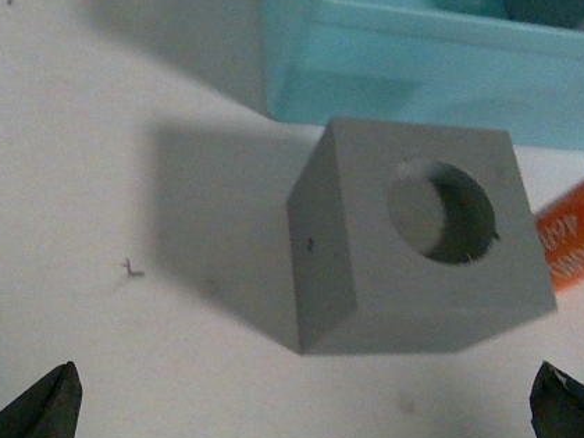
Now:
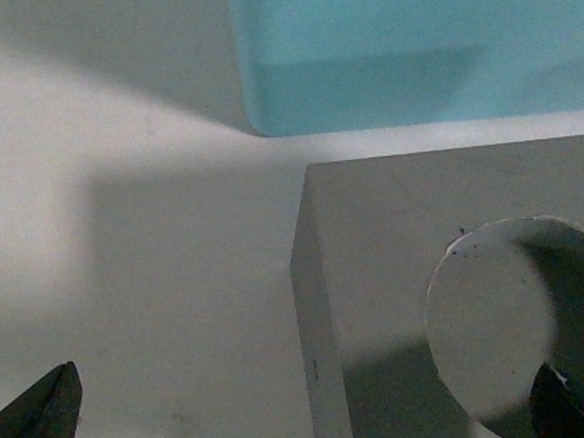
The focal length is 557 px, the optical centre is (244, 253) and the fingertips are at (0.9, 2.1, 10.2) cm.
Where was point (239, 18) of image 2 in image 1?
[292, 38]
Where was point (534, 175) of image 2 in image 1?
[442, 141]
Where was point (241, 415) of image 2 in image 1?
[249, 284]
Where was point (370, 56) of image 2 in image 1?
[360, 75]
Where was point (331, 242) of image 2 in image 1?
[343, 154]
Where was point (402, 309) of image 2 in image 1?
[376, 191]
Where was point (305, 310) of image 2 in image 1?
[303, 215]
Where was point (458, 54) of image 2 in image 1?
[407, 85]
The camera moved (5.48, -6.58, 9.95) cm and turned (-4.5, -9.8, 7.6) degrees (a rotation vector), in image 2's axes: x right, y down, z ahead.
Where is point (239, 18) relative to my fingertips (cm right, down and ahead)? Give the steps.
Same point in image 1: (292, 38)
Lens distortion: small
With the camera's turn undone = (292, 38) rotated by (4.5, 9.8, -7.6) degrees = (359, -32)
Parallax in x = 359 - 239 = 120 px
Pixels from centre = 359 - 244 = 115 px
Depth = (focal length * move right - pixels from centre * move ahead) / parallax = (557 * 5.48 - 115 * 9.95) / 120 = (3052.36 - 1144.25) / 120 = 1908.11 / 120 = 15.9 cm
Right of the camera = (x - centre x) * depth / focal length = (239 - 244) * 15.9 / 557 = -0.1 cm
Down from the camera = (y - centre y) * depth / focal length = (18 - 253) * 15.9 / 557 = -6.7 cm
From the fingertips = (right, down, depth) - fingertips = (-0.1, -6.7, 15.9) - (0.9, 2.1, 10.2) = (-1.0, -8.8, 5.7) cm
Between the fingers? no
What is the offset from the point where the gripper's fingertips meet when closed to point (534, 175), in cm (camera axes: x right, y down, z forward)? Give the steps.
Same point in image 1: (442, 141)
Lens distortion: small
With the camera's turn undone = (442, 141) rotated by (4.5, 9.8, -7.6) degrees = (541, 49)
Parallax in y = 49 - 175 = -126 px
Pixels from centre = 49 - 253 = -204 px
Depth = (focal length * move down - pixels from centre * move ahead) / parallax = (557 * (-6.58) - (-204) * 9.95) / (-126) = (-3665.06 - (-2029.8)) / (-126) = -1635.26 / (-126) = 13.0 cm
Right of the camera = (x - centre x) * depth / focal length = (534 - 244) * 13.0 / 557 = 6.8 cm
Down from the camera = (y - centre y) * depth / focal length = (175 - 253) * 13.0 / 557 = -1.8 cm
From the fingertips = (right, down, depth) - fingertips = (6.8, -1.8, 13.0) - (0.9, 2.1, 10.2) = (5.9, -3.9, 2.8) cm
Between the fingers? no
